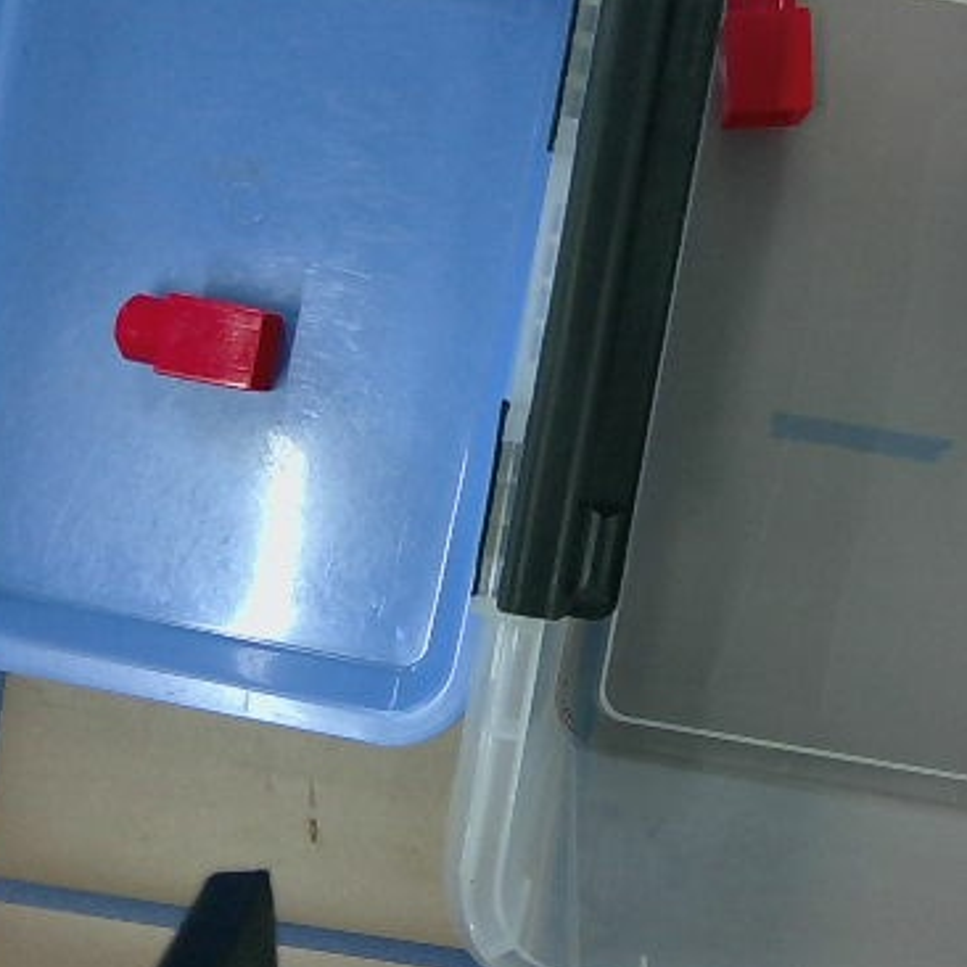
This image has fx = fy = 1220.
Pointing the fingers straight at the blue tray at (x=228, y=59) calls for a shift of 15 cm left and 17 cm up.
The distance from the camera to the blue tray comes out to 49 cm.
